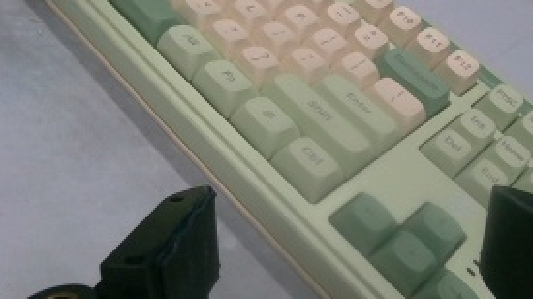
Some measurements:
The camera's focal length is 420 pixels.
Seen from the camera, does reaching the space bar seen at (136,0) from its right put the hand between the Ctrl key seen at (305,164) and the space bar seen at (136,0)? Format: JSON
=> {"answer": "yes"}
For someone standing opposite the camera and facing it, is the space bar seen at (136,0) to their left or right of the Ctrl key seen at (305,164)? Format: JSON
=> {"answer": "right"}
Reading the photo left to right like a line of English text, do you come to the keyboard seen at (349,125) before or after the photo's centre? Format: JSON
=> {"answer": "after"}
